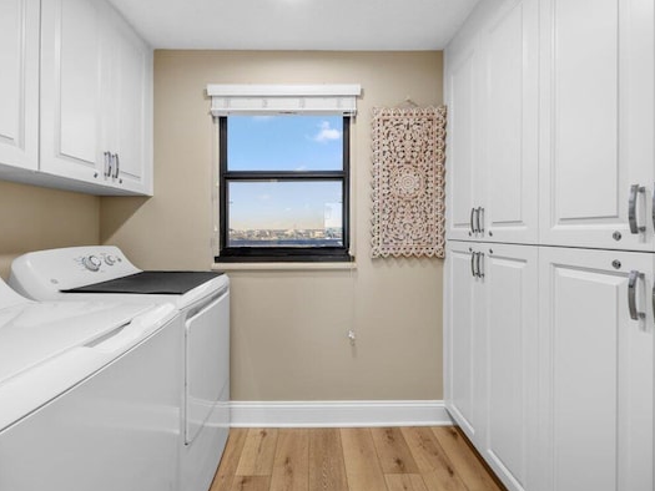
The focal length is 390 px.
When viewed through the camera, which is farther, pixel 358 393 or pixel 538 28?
pixel 358 393

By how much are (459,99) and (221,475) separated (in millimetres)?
2402

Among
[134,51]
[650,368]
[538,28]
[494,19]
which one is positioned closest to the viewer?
[650,368]

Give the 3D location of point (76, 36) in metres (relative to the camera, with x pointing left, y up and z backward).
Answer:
(1.05, 0.88, -1.62)

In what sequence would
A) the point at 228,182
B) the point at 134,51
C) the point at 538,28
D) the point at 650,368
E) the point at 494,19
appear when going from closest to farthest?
1. the point at 650,368
2. the point at 538,28
3. the point at 494,19
4. the point at 134,51
5. the point at 228,182

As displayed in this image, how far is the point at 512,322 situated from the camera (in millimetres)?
1696

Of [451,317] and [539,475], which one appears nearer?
[539,475]

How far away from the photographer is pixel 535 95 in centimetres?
153

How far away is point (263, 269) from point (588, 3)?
1.97 meters

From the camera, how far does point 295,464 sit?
6.84 ft

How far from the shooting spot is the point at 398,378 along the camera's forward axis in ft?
8.38

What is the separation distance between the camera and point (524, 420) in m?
1.60

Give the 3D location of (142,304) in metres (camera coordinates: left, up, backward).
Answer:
(0.67, -0.21, -1.41)

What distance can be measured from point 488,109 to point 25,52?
1.90 meters

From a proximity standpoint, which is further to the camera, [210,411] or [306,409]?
[306,409]

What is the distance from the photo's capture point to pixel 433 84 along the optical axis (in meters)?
2.54

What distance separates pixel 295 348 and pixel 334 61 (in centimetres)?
184

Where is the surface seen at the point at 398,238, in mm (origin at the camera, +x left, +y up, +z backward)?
(-447, 44, -2520)

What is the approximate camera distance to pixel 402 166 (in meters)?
2.50

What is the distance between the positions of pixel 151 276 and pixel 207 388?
2.38 ft

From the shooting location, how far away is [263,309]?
8.24 feet

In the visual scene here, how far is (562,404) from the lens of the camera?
1.37 m

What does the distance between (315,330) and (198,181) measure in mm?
1209
